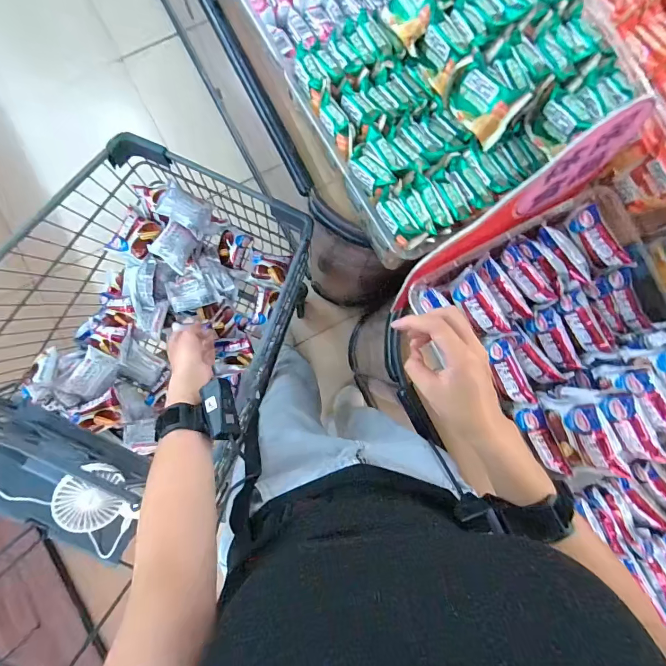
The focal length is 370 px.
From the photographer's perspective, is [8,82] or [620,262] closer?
[620,262]

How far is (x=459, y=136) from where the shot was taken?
437mm

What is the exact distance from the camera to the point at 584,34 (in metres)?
0.396

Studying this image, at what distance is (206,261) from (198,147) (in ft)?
3.089

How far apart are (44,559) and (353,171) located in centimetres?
140.8

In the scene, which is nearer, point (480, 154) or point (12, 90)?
point (480, 154)

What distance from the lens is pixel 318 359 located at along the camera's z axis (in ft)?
4.307

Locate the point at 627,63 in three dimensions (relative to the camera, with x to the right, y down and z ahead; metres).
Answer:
(0.304, -0.278, 0.385)

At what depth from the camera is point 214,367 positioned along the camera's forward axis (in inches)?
31.12

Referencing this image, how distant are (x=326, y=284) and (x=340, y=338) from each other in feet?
0.625

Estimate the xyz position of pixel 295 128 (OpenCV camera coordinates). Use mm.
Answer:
(-60, -331, 605)

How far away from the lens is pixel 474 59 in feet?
1.297

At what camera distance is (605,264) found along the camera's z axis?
1.602 ft

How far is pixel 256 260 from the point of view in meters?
0.815

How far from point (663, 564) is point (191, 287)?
865mm

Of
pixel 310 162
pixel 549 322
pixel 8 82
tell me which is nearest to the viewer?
pixel 549 322

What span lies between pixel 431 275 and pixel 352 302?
793mm

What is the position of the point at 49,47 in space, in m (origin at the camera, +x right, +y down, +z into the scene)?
(-0.980, -0.986, 1.290)

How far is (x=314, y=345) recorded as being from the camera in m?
1.309

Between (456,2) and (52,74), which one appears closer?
(456,2)

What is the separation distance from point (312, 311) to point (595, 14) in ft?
3.253

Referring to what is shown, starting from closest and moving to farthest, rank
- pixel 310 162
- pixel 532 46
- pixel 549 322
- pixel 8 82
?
pixel 532 46 < pixel 549 322 < pixel 310 162 < pixel 8 82

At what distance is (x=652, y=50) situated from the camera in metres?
0.409
